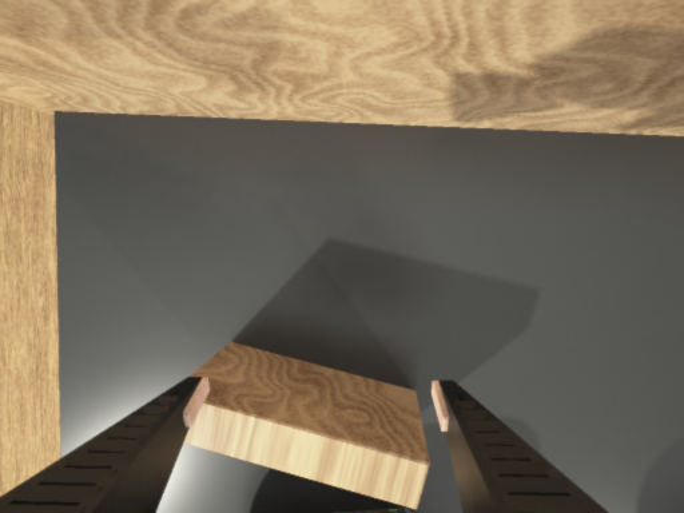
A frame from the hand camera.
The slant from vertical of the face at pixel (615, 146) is 90°.
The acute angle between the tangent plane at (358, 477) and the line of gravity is 90°.
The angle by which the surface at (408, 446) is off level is 90°.
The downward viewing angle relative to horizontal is 82°.
